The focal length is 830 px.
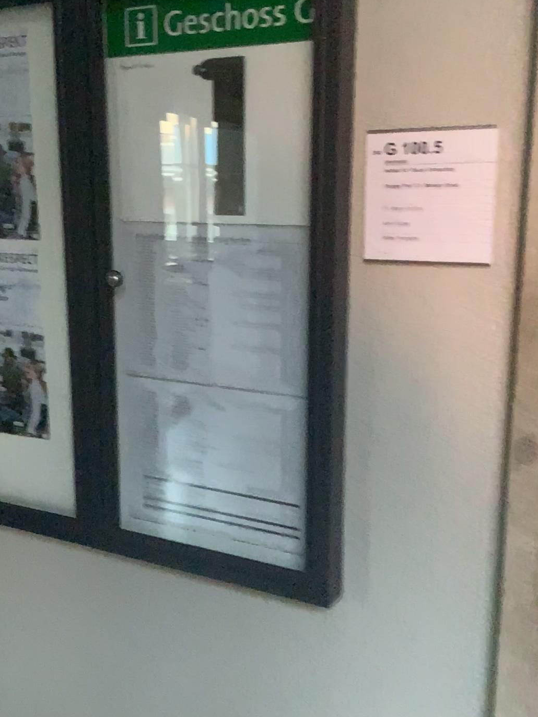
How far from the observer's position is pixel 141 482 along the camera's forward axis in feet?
5.57

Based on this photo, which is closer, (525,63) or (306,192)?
(525,63)

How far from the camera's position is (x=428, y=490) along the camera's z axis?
4.68ft

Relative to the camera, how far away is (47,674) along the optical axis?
6.44 ft

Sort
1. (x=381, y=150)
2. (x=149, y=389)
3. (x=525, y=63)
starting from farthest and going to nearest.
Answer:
(x=149, y=389), (x=381, y=150), (x=525, y=63)

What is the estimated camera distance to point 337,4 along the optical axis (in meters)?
1.29

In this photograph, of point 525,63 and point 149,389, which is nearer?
point 525,63

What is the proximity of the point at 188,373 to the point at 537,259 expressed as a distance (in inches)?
27.0

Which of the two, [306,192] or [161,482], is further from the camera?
[161,482]

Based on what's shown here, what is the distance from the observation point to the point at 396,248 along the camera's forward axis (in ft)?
4.50

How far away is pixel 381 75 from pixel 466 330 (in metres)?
0.43

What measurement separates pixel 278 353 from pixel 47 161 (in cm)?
63

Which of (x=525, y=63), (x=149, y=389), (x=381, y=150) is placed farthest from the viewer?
(x=149, y=389)

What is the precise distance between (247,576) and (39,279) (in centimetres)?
75

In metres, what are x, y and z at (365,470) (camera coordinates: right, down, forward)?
(0.17, 0.20, 1.47)

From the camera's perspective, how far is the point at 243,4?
1415mm

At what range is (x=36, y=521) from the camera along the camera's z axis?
1.82 m

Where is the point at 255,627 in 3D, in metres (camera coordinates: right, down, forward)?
(-0.03, 0.53, 1.65)

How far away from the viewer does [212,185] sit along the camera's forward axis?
1.51 m

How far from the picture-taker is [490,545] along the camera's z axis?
1384 millimetres

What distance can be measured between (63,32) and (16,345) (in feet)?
2.16

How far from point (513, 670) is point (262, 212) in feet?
2.87

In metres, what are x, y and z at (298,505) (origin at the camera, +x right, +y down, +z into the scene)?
(0.05, 0.27, 1.54)
